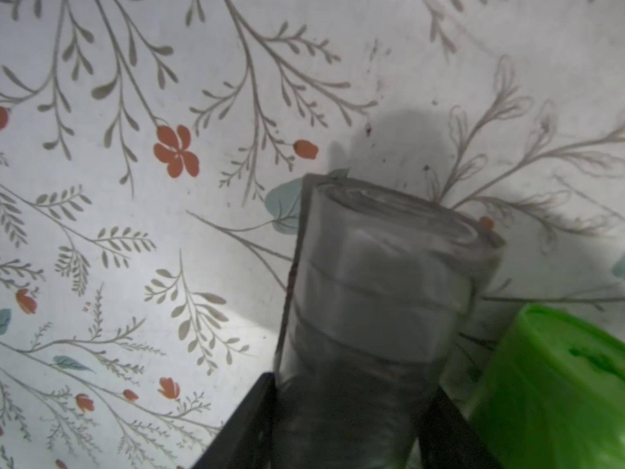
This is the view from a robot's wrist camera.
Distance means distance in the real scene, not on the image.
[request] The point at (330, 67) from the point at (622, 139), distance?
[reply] about 86 millimetres
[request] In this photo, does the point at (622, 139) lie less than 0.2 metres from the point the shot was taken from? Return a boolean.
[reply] true
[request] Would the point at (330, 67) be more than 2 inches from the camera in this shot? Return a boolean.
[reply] true
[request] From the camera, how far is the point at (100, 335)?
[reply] about 146 millimetres
